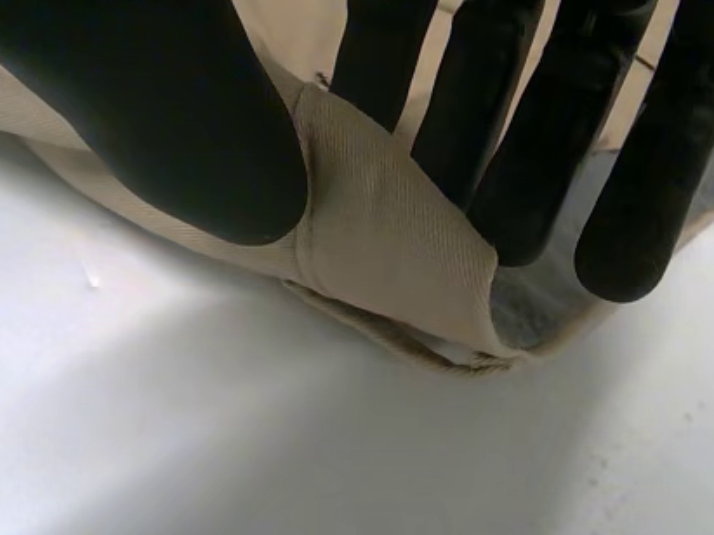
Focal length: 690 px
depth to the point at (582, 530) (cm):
20.6
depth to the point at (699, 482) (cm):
22.2
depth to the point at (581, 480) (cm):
21.5
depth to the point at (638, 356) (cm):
24.8
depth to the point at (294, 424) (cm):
21.0
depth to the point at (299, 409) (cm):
21.3
